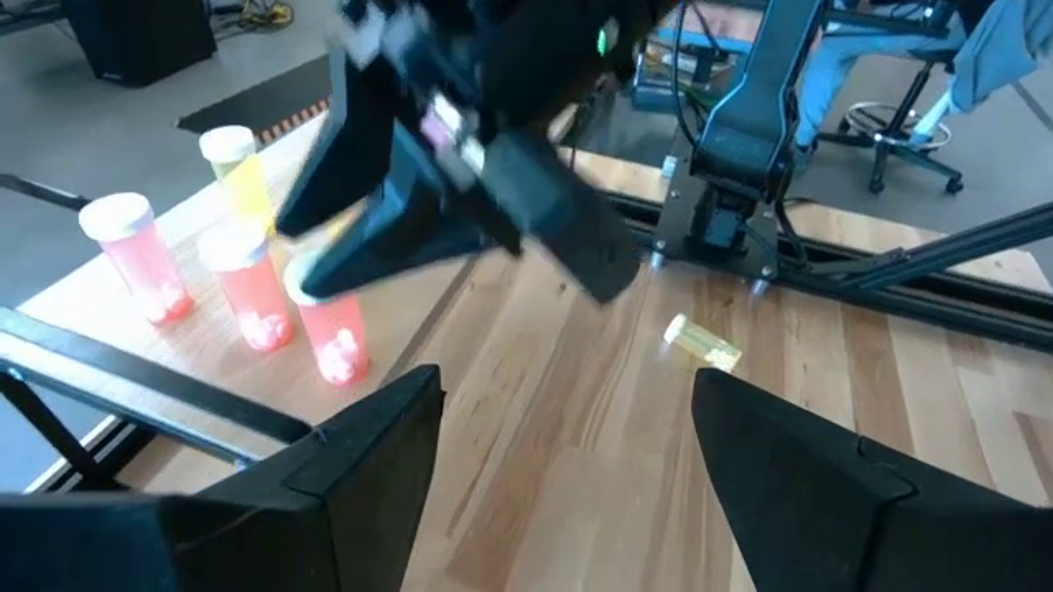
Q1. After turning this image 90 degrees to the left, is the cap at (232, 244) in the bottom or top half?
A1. bottom

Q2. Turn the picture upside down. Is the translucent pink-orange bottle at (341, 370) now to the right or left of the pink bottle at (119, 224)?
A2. left

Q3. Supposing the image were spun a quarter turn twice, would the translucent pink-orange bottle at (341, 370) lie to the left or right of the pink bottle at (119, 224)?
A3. left

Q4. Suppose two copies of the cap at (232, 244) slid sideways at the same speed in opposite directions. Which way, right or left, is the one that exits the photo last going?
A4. right

